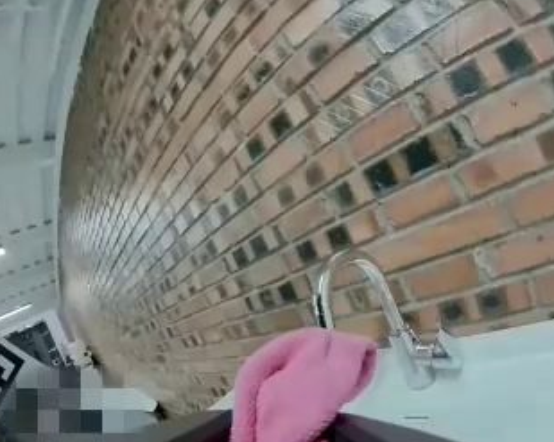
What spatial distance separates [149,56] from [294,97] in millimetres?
585

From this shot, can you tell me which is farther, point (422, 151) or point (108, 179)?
point (108, 179)

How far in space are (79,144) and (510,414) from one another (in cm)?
198.8

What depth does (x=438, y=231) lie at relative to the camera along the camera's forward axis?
37.6 cm

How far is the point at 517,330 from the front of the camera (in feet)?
0.993

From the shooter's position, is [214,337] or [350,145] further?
[214,337]

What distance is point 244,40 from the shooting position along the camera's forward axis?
0.540 meters

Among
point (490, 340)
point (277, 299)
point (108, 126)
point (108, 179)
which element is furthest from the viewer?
point (108, 179)

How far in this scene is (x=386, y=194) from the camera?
0.422m

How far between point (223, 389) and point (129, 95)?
1.148 m

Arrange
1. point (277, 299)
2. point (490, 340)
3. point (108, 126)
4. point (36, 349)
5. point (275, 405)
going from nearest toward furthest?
point (275, 405) → point (490, 340) → point (277, 299) → point (108, 126) → point (36, 349)

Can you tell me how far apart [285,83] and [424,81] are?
0.805 ft

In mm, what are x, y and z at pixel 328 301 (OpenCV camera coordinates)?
(61, 92, 300)

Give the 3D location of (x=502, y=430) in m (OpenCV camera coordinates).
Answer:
(0.281, 0.239, 0.206)

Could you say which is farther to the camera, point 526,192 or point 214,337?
point 214,337

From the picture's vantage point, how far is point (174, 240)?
2.852ft

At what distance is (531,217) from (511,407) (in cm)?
25.2

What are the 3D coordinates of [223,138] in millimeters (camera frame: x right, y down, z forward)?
(-124, -194, 632)

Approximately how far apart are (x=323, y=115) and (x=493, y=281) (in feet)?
1.250

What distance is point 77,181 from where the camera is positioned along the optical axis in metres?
1.561

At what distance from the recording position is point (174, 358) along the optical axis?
114.2 centimetres

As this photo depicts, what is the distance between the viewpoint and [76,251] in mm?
2107

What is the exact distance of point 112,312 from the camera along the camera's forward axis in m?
1.743
